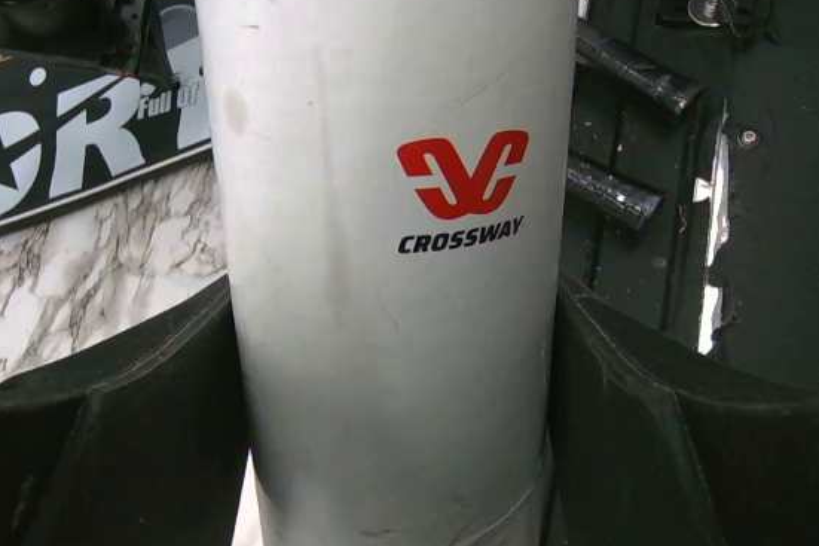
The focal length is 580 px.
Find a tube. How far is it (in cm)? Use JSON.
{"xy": [396, 207], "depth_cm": 8.1}
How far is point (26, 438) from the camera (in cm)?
5.6
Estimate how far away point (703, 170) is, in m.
0.352
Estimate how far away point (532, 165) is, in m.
0.089
